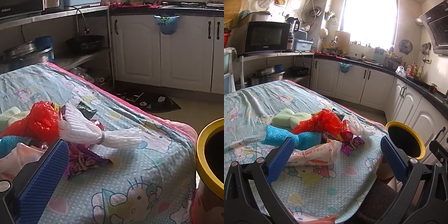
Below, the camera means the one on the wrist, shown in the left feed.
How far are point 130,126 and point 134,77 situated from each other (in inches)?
55.98

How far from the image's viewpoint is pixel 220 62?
1346 millimetres

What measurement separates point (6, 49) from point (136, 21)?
1002 millimetres

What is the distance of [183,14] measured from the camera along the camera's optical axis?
4.315 ft

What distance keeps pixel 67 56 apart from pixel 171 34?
2.672 ft

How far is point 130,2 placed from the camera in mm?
1940

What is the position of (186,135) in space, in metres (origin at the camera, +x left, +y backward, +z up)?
(-0.138, -0.381, -0.046)

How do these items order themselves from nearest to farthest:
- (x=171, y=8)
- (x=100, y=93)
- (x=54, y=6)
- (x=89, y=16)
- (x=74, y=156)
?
(x=74, y=156) < (x=100, y=93) < (x=54, y=6) < (x=171, y=8) < (x=89, y=16)

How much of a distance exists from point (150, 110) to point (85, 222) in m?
1.376

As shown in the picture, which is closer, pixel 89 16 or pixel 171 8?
pixel 171 8

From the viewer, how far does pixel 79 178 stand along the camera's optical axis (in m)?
0.317

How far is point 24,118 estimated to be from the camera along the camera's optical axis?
372 mm

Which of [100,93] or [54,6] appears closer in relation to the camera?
[100,93]

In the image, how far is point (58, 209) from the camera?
10.51 inches

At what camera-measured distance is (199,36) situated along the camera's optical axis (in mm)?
1339

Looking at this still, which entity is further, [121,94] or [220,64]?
[121,94]

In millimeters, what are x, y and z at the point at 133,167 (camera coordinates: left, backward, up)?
(-31, -327, -88)

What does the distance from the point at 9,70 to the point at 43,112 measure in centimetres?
105.9

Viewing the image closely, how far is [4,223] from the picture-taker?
0.188 ft

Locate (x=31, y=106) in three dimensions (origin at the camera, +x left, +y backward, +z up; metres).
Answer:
(0.217, -0.535, 0.010)

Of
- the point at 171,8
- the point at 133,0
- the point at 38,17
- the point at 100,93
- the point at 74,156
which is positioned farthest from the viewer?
the point at 133,0

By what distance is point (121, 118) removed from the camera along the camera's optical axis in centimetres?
45.8

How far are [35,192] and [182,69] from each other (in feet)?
5.259
